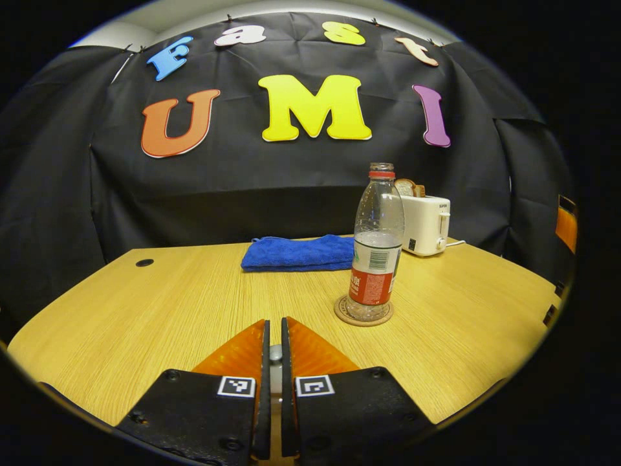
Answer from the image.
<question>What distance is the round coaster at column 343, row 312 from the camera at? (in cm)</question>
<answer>about 27.4 centimeters</answer>
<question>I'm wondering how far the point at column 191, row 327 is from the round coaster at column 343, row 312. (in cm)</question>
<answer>about 21.3 centimeters</answer>
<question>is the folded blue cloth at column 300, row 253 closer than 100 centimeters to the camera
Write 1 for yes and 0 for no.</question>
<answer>1</answer>
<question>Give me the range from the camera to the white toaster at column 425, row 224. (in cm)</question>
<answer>about 43.7 centimeters</answer>
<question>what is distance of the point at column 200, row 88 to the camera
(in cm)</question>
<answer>about 48.2 centimeters</answer>
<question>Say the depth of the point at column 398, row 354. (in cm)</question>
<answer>about 18.4 centimeters</answer>
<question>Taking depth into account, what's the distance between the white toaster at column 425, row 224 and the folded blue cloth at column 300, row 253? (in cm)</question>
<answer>about 30.7 centimeters</answer>
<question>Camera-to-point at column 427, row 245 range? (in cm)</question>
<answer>about 44.8 centimeters</answer>
